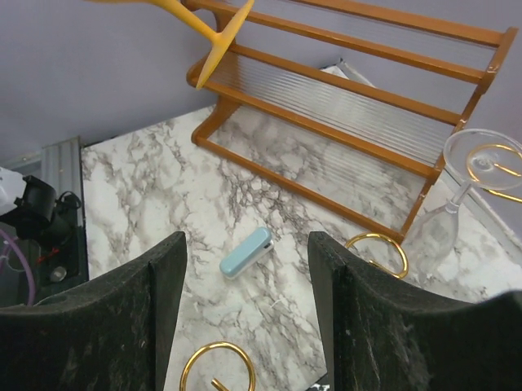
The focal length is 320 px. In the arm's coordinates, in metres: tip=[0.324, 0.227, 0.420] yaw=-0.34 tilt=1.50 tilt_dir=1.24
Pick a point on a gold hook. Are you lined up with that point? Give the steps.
Gold hook: at (214, 345)
Spot straight below the gripper: (278, 366)
Error right in the image ≈ -0.098 m
Error up in the image ≈ 0.032 m
Image right, in the arm's axes = (cos(yaw), sin(yaw)) = (cos(-0.34), sin(-0.34)) = (0.943, -0.333)
Image up, in the arm's axes = (-sin(yaw), cos(yaw)) = (0.333, 0.943)
Move = error right × image right + error up × image up = -0.098 × (0.943, -0.333) + 0.032 × (0.333, 0.943) = (-0.082, 0.063) m
Goal = tip + move = (0.324, 0.227) + (-0.082, 0.063) = (0.242, 0.290) m
Length of the move = √((-0.082)² + 0.063²) = 0.103 m
Lined up (within 0.02 m)? 0.103 ≥ 0.02, so no
